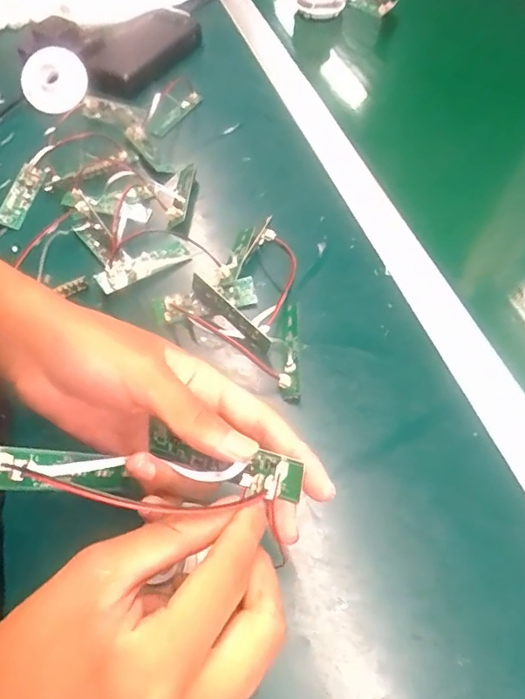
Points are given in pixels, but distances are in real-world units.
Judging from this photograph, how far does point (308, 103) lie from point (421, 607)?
0.50m

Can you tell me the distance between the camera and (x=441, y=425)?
13.61 inches

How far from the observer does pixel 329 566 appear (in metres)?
0.30

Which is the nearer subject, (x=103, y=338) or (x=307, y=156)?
(x=103, y=338)

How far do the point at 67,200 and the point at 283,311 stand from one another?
0.758 feet

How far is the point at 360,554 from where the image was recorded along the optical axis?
30.1 centimetres

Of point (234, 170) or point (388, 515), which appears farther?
point (234, 170)

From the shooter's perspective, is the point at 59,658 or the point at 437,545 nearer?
the point at 59,658

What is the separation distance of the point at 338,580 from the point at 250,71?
1.719 ft

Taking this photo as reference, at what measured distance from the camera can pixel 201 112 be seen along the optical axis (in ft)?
1.75

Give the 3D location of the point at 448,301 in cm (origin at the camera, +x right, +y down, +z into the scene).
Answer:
(15.6, -4.0, 41.7)

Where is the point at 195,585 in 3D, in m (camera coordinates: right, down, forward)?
(-0.023, 0.082, 0.174)

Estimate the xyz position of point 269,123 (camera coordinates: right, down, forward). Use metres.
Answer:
(0.008, -0.231, 0.509)

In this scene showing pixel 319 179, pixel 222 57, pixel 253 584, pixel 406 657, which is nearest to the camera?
pixel 253 584

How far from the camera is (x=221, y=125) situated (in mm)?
521

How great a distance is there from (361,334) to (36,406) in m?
0.24

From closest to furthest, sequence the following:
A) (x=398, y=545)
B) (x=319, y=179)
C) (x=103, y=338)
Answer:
(x=103, y=338) → (x=398, y=545) → (x=319, y=179)

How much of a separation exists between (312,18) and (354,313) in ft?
1.36

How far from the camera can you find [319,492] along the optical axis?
8.66 inches

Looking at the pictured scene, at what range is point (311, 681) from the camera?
0.890 feet

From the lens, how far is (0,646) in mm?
167

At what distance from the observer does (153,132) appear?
1.720 feet

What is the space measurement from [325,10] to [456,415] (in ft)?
1.57
